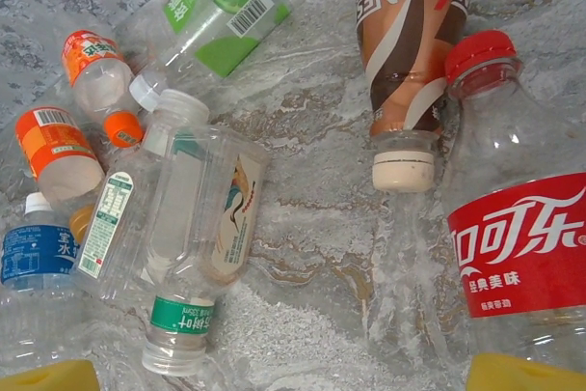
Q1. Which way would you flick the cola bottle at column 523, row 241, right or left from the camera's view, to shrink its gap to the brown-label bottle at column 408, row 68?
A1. left

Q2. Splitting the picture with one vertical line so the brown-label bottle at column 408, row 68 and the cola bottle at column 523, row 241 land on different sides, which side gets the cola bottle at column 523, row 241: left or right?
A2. right

